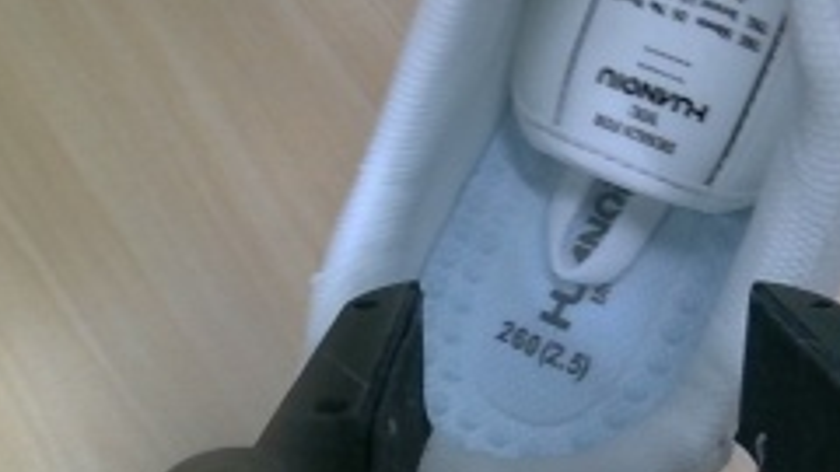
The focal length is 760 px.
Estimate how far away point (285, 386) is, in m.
0.212
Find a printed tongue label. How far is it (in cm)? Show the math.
Location: (684, 22)
Opposite edges: (581, 27), (755, 92)
Span in the image = √((755 − 581)² + (92 − 27)²) = 186 px
True span ≈ 3.6 cm
Depth = focal length × true span / span in the image = 760 × 3.6 / 186 = 14.7 cm
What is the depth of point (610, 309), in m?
0.162
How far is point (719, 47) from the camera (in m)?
0.143
